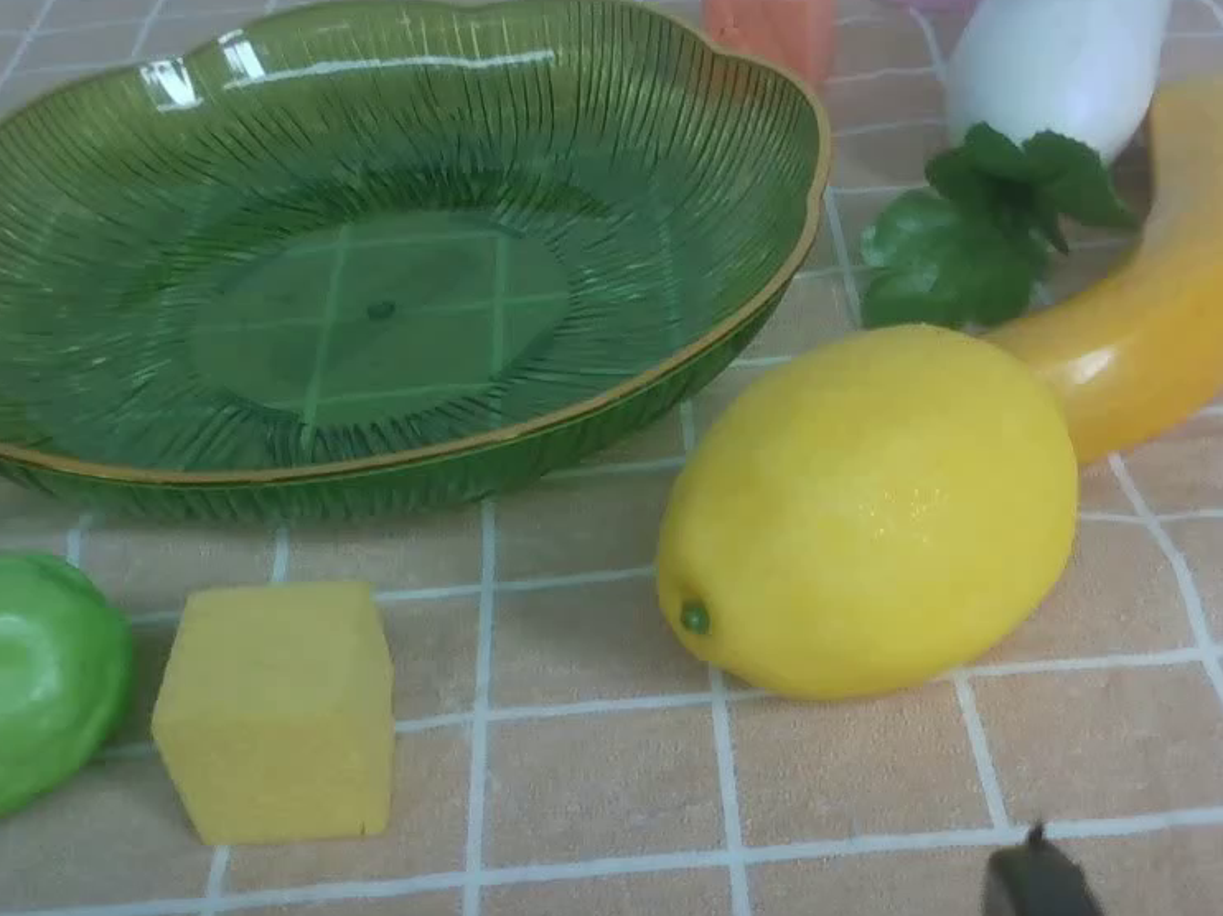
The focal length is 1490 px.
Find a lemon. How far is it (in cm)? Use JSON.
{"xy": [869, 524], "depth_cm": 25.2}
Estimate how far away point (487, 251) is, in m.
0.440
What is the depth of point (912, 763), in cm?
28.2
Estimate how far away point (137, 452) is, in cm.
37.7
